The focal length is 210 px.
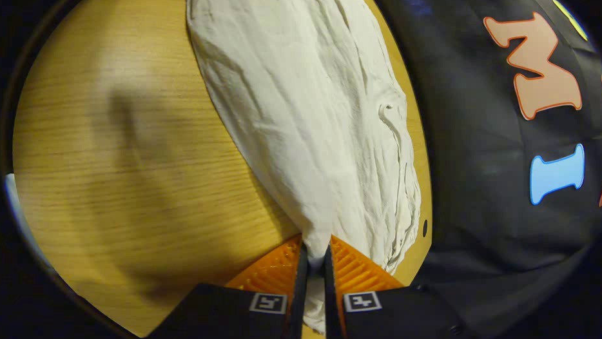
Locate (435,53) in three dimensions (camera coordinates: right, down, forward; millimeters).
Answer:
(453, -435, 481)

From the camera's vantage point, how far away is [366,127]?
0.665ft

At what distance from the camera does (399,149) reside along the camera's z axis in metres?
0.354

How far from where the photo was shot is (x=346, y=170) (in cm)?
18.5

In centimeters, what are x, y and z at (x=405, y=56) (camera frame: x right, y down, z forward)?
(37.8, -45.7, 57.1)

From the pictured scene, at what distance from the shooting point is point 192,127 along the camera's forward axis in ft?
0.307

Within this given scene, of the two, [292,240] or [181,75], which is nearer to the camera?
[181,75]

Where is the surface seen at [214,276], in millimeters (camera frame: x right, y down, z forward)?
(-48, 68, 93)

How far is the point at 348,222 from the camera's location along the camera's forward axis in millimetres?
184

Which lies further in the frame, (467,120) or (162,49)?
(467,120)

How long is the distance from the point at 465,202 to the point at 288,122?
70.3cm

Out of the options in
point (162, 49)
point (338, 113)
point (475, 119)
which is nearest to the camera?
point (162, 49)

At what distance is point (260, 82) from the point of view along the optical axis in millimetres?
112

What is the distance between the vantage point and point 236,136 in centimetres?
11.5

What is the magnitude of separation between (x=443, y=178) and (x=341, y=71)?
0.608 metres

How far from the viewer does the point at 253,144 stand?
0.386 ft

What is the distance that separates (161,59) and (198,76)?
2.6cm

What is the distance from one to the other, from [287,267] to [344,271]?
30 millimetres

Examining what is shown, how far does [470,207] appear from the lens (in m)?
0.508

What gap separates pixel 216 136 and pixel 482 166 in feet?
2.323

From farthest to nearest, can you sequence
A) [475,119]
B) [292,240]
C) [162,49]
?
[475,119], [292,240], [162,49]

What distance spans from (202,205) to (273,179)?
46mm

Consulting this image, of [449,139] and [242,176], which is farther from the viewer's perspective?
[449,139]
